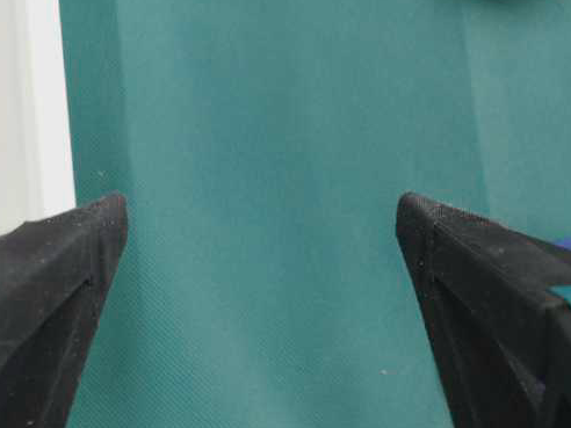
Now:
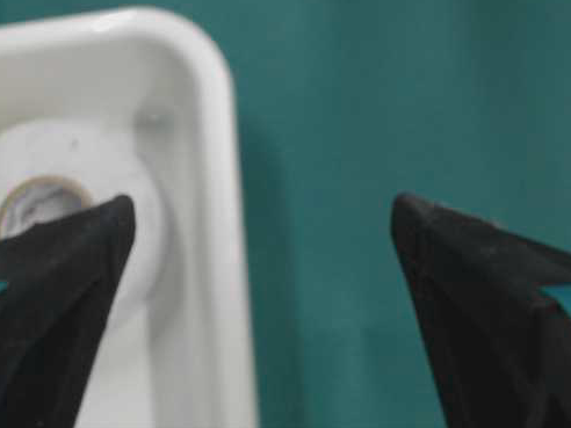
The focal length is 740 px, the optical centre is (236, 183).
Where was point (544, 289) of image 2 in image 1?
on the gripper
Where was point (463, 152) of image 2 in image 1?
out of view
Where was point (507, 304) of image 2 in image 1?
on the gripper
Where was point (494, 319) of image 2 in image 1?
on the gripper
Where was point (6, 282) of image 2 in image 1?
on the gripper
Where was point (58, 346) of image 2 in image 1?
on the gripper
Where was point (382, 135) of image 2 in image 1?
out of view
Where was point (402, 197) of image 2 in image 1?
on the gripper
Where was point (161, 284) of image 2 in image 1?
out of view
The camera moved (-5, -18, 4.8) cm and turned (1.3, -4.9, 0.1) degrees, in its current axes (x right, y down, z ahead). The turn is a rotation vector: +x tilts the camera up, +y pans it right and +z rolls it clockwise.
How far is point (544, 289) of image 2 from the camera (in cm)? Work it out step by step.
Same point in image 1: it moves with the camera, so can't triangulate
Depth by eye ≈ 10.2 cm
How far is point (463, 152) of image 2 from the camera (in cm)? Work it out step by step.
Same point in image 1: out of view, so can't triangulate
Depth by eye ≈ 25.3 cm
